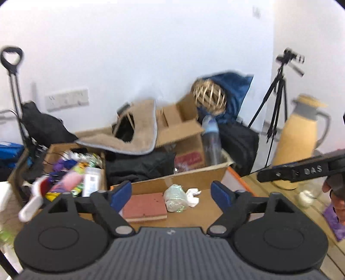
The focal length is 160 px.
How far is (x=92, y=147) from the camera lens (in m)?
0.53

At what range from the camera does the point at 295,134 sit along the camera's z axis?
1.239ft

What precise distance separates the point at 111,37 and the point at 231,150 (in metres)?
0.77

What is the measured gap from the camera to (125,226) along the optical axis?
60 mm

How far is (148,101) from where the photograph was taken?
2.214 ft

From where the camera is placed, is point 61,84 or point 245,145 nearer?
point 245,145

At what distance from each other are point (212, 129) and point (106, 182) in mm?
439

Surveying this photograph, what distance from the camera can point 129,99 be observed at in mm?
822

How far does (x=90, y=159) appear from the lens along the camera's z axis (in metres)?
0.48

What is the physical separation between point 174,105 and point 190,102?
18.9cm

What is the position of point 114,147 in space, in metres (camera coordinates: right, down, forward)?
(-0.177, 0.011, 0.475)

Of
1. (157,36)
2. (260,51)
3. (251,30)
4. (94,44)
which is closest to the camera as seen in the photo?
(94,44)

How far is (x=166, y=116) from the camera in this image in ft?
2.61

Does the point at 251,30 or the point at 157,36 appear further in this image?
the point at 251,30

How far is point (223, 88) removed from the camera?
79.4cm

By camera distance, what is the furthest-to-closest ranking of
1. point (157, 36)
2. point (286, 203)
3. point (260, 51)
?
point (260, 51) → point (157, 36) → point (286, 203)

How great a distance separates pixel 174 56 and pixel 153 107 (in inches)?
15.22

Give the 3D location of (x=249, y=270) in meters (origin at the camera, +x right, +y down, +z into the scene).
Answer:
(0.024, 0.040, 0.034)

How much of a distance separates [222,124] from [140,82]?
48.8cm

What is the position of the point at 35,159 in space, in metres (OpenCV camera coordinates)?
(-0.525, 0.061, 0.451)

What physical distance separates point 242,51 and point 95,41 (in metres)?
0.94

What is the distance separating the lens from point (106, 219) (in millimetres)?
63

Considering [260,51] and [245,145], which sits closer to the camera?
[245,145]
